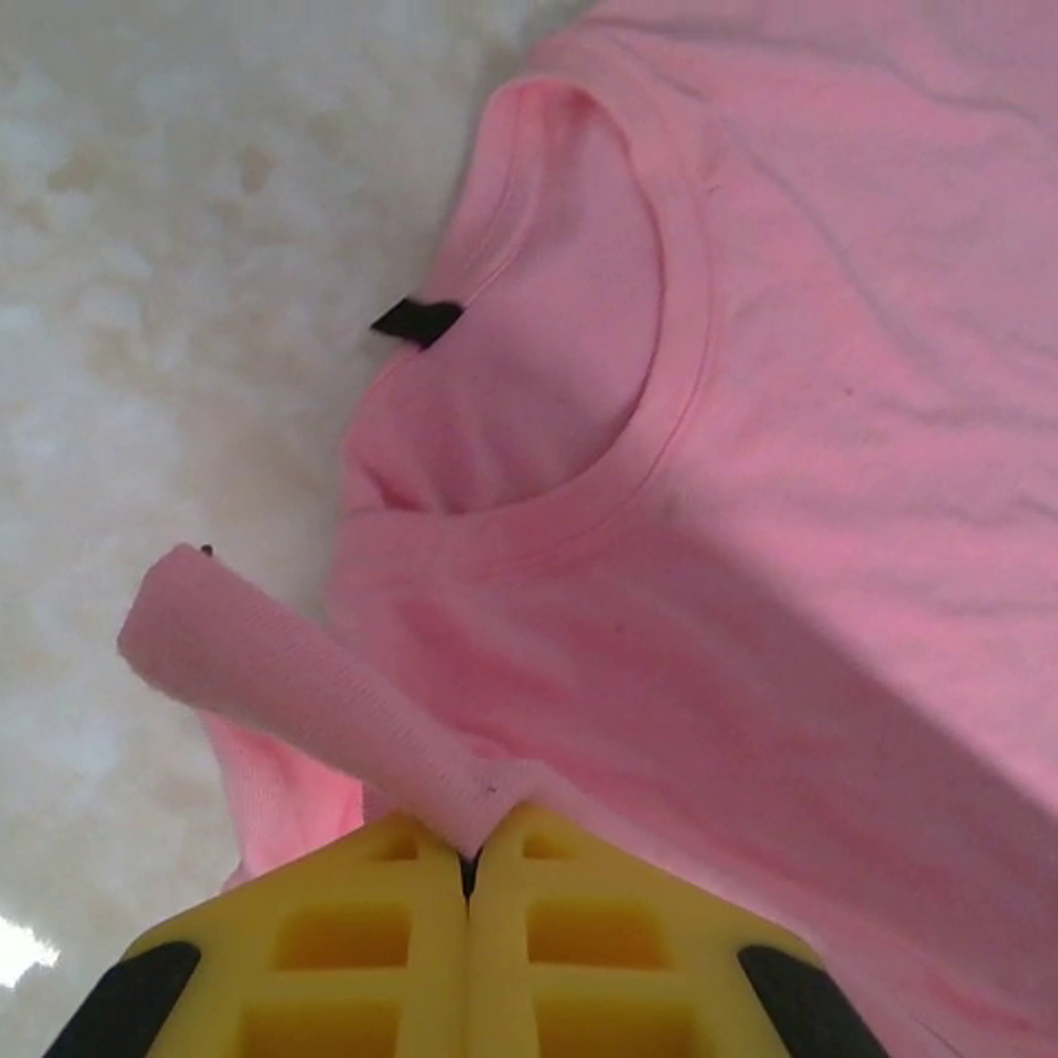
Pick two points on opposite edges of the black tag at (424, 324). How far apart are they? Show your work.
True span ≈ 2.1 cm
Edge pixels: (378, 320), (450, 327)
Span in pixels = sqrt((450 - 378)^2 + (327 - 320)^2) = 72 px
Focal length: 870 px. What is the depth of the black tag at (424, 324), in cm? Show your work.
Depth = focal length * true span / span in pixels = 870 * 2.1 / 72 = 25.4 cm
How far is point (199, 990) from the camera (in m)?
0.058
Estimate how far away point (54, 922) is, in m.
0.230
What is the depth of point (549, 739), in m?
0.259
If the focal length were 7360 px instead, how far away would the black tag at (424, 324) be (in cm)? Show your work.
Depth = focal length * true span / span in pixels = 7360 * 2.1 / 72 = 214.7 cm
